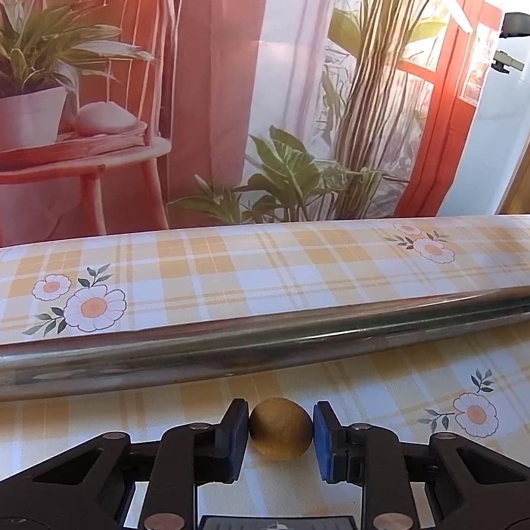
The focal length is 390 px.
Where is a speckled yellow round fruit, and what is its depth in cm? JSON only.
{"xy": [278, 423], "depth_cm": 14.4}
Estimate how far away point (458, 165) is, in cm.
61.6
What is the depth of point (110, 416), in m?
0.16
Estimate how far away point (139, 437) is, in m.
0.16
